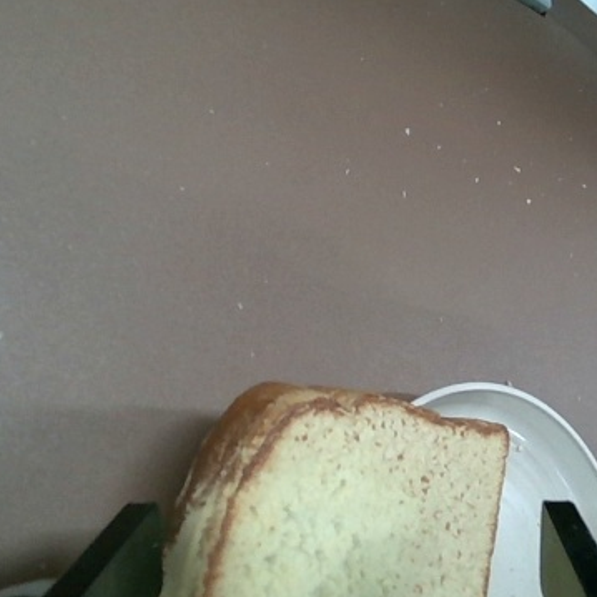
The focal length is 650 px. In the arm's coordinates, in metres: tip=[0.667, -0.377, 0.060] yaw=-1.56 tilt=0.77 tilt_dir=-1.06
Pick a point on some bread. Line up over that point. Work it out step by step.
Bread: pixel (355, 532)
Spot straight below the gripper: (333, 512)
Error right in the picture ≈ 0.007 m
Error up in the picture ≈ -0.006 m
Picture right, in the arm's axes = (cos(yaw), sin(yaw)) = (cos(-1.56), sin(-1.56)) = (0.011, -1.000)
Picture up, in the arm's axes = (-sin(yaw), cos(yaw)) = (1.000, 0.011)
Move = error right * picture right + error up * picture up = 0.007 * (0.011, -1.000) + (-0.006) * (1.000, 0.011) = (-0.006, -0.007) m
Goal = tip + move = (0.667, -0.377) + (-0.006, -0.007) = (0.661, -0.384) m
Distance to move = sqrt((-0.006)^2 + (-0.007)^2) = 0.009 m
Lined up to begin with (within 0.02 m)? 0.009 < 0.02, so yes
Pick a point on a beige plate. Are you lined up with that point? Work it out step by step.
Beige plate: pixel (574, 473)
Spot straight below the gripper: (333, 512)
Error right in the picture ≈ 0.174 m
Error up in the picture ≈ 0.000 m
Picture right, in the arm's axes = (cos(yaw), sin(yaw)) = (cos(-1.56), sin(-1.56)) = (0.011, -1.000)
Picture up, in the arm's axes = (-sin(yaw), cos(yaw)) = (1.000, 0.011)
Move = error right * picture right + error up * picture up = 0.174 * (0.011, -1.000) + 0.000 * (1.000, 0.011) = (0.002, -0.174) m
Goal = tip + move = (0.667, -0.377) + (0.002, -0.174) = (0.669, -0.551) m
Distance to move = sqrt(0.002^2 + (-0.174)^2) = 0.174 m
Lined up (within 0.02 m)? 0.174 >= 0.02, so no
